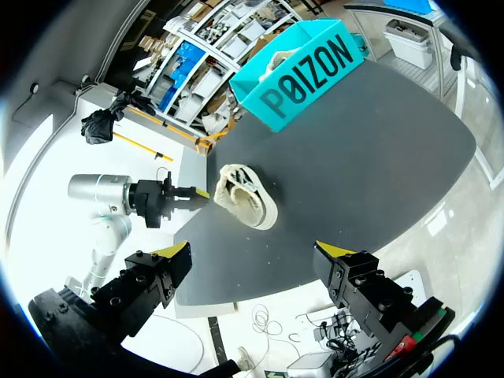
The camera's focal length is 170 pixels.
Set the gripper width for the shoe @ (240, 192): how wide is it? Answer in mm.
Best guess: 111 mm.
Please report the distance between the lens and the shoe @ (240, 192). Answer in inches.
16.4 in from the camera.
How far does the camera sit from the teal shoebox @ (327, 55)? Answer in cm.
The camera is 30.7 cm from the teal shoebox @ (327, 55).
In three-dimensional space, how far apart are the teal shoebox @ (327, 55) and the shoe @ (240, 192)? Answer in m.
The distance is about 0.446 m.
